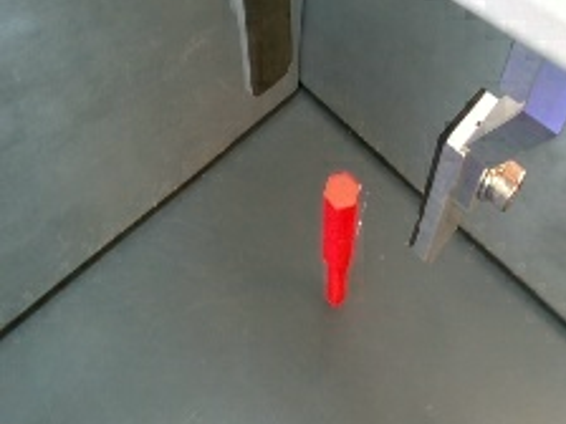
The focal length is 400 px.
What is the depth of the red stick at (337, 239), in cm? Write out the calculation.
True span: about 2.2 cm
Endpoints: (322, 239), (355, 239)
Span in pixels = 355 - 322 = 33 px
Depth = focal length * true span / span in pixels = 400 * 2.2 / 33 = 26.7 cm
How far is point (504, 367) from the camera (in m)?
0.30
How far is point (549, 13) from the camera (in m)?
0.06
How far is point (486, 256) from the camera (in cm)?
34.6
